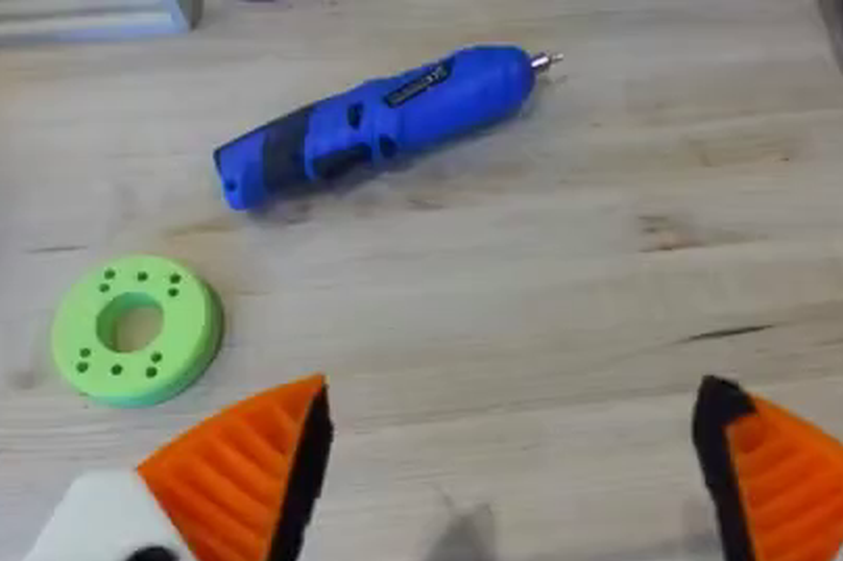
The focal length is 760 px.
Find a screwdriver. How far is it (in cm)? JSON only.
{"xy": [374, 126], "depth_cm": 45.3}
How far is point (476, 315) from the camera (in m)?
0.450
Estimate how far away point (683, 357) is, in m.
0.441
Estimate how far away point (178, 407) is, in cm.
42.9
